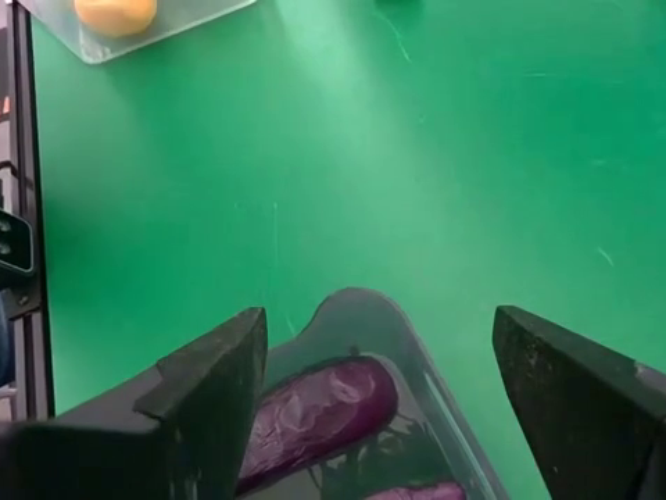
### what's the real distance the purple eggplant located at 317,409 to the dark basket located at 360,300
Looks like 2.8 inches.

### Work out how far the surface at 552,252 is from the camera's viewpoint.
Approximately 10.3 inches.

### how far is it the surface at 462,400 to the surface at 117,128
It comes to 13.6 inches.

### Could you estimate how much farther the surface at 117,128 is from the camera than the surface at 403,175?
It's 3.2 inches farther away.

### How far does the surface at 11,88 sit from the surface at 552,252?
Close to 19.7 inches.

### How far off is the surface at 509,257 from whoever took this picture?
Somewhere near 10.5 inches.

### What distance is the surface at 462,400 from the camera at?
About 9.4 inches.

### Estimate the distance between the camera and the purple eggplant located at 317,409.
About 8.9 inches from the camera.

